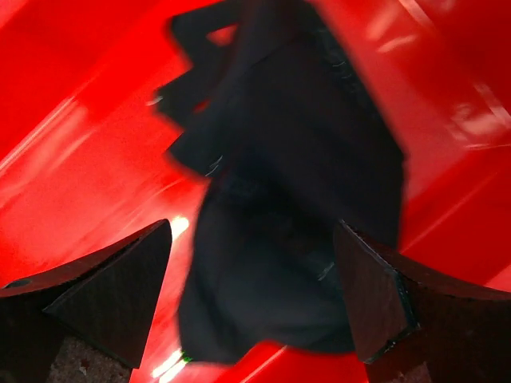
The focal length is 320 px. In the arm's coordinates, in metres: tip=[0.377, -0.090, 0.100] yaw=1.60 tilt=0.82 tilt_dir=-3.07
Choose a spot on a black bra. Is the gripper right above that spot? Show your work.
Black bra: at (296, 199)
Going straight down, the gripper lands at: (260, 208)
Error right in the image: about 0.027 m
Error up in the image: about 0.007 m
Image right, in the arm's axes = (cos(yaw), sin(yaw)) = (cos(1.60), sin(1.60)) = (-0.029, 1.000)
Image up, in the arm's axes = (-sin(yaw), cos(yaw)) = (-1.000, -0.029)
Move = error right * image right + error up * image up = 0.027 * (-0.029, 1.000) + 0.007 * (-1.000, -0.029) = (-0.008, 0.027) m
New position = tip + move = (0.377, -0.090) + (-0.008, 0.027) = (0.369, -0.063) m
Length of the move = sqrt((-0.008)^2 + 0.027^2) = 0.028 m
Lined up (within 0.02 m)? 0.028 >= 0.02, so no
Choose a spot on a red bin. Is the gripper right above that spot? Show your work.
Red bin: at (80, 96)
Going straight down, the gripper lands at: (260, 208)
Error right in the image: about -0.133 m
Error up in the image: about 0.083 m
Image right, in the arm's axes = (cos(yaw), sin(yaw)) = (cos(1.60), sin(1.60)) = (-0.029, 1.000)
Image up, in the arm's axes = (-sin(yaw), cos(yaw)) = (-1.000, -0.029)
Move = error right * image right + error up * image up = -0.133 * (-0.029, 1.000) + 0.083 * (-1.000, -0.029) = (-0.079, -0.135) m
New position = tip + move = (0.377, -0.090) + (-0.079, -0.135) = (0.298, -0.225) m
Length of the move = sqrt((-0.079)^2 + (-0.135)^2) = 0.156 m
Lined up (within 0.02 m)? 0.156 >= 0.02, so no
